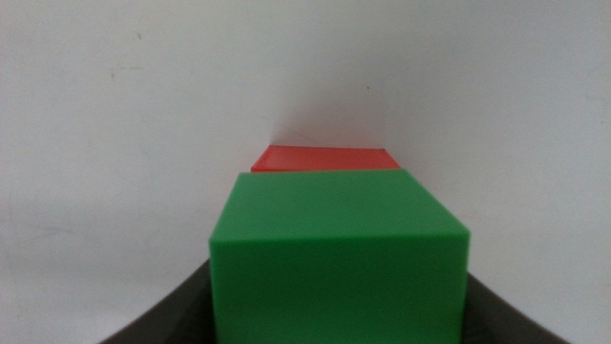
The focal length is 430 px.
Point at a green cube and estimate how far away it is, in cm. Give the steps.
Location: (340, 245)
Edge pixels: (211, 256), (467, 256)
Apparent size = 467 − 211 = 256 px
Real size ≈ 5.3 cm
Depth = focal length × real size / apparent size = 430 × 5.3 / 256 = 8.9 cm
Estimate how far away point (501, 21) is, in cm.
17.2
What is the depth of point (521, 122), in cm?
17.9
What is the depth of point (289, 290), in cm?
8.8
